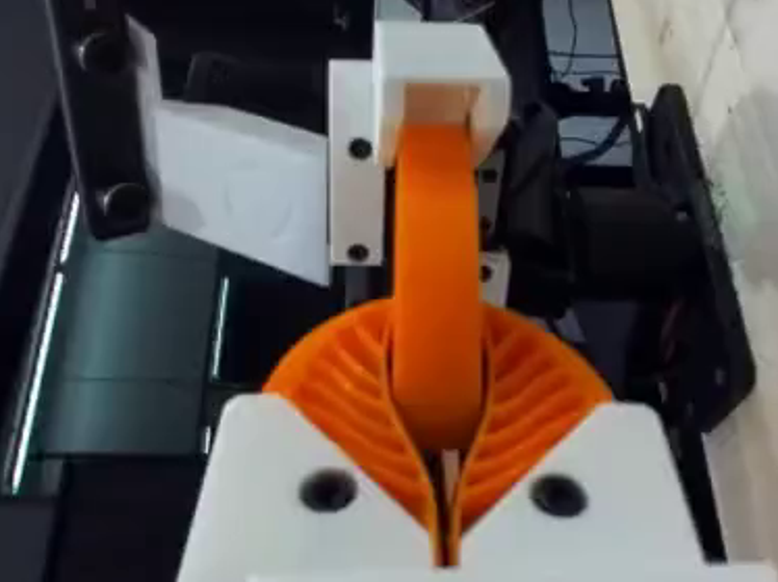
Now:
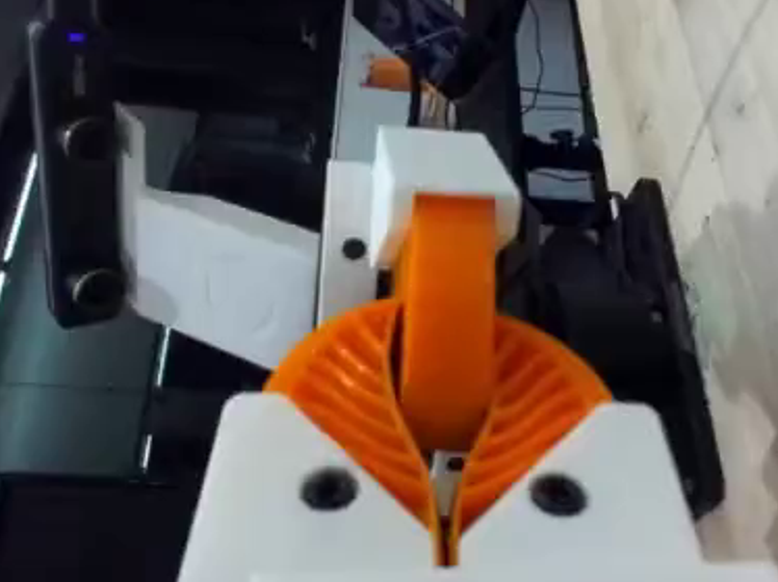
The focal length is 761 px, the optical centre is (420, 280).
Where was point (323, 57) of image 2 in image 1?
[357, 35]
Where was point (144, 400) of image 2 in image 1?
[202, 388]
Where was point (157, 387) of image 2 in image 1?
[213, 377]
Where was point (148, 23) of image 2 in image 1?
[182, 18]
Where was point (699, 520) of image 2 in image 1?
[735, 416]
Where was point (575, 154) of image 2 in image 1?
[605, 99]
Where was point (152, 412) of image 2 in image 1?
[210, 399]
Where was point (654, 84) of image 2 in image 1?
out of view
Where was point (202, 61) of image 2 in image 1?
[237, 51]
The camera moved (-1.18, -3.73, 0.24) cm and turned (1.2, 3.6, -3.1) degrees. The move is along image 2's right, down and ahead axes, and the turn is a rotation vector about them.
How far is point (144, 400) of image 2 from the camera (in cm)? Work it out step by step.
Match in image 1: (202, 388)
Lens distortion: small
With the camera's turn undone = (202, 388) rotated by (-1.2, -3.6, 3.1) degrees = (142, 393)
Disparity in y = 393 − 400 = -7 px, too small to triangulate
Depth by eye ≈ 386.5 cm
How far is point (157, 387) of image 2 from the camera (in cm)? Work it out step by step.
Match in image 1: (213, 377)
Lens distortion: small
With the camera's turn undone = (213, 377) rotated by (-1.2, -3.6, 3.1) degrees = (155, 382)
Disparity in y = 382 − 387 = -5 px, too small to triangulate
Depth by eye ≈ 389.1 cm
